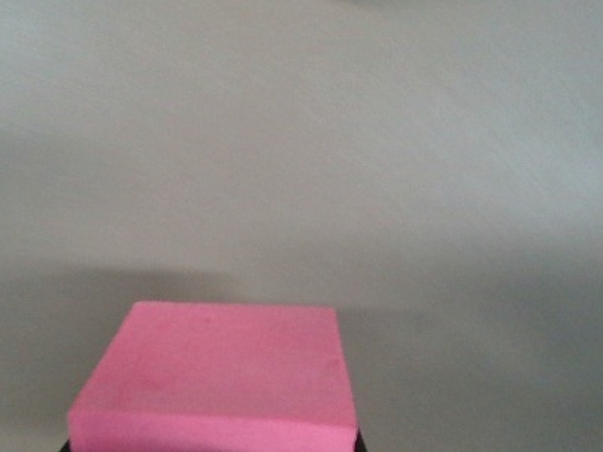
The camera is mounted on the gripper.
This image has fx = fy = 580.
Input: Estimate the distance between the camera and point [138, 167]. Measure in mm. Leave out the unit.
Output: 224
Input: How far apart are point [438, 400] and point [138, 167] in real space, point to point, in mm? Leave out the unit.
Output: 160
Input: Find the distance between point [258, 111] and point [544, 114]. Measure in mm. Leave out the unit.
Output: 115
Input: Quick one: depth of point [245, 69], in mm? Leave out the unit.
Output: 224
Input: Quick check: how far is point [281, 214] from point [245, 69], in mm? Leave out the unit.
Output: 58
Input: For this image, determine the depth of point [438, 400]. Measure in mm. Leave out the unit.
Output: 252
Input: Give me the range from the camera to point [281, 214]. Measure in mm. Leave out the unit.
Output: 234
Input: What distance separates point [258, 111] from the camera, in mm? Leave out the unit.
Output: 227
